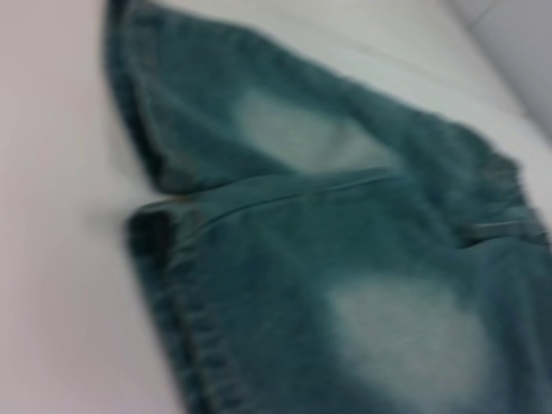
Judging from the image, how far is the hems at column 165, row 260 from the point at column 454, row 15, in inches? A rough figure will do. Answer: 39 inches
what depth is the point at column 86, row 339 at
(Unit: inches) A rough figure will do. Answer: 9 inches
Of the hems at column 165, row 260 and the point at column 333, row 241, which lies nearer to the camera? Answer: the hems at column 165, row 260
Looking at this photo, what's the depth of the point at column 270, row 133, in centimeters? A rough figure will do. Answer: 39 centimeters
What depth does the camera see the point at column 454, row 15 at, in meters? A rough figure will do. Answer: 1.07 meters
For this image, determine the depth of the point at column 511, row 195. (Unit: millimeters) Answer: 532 millimeters
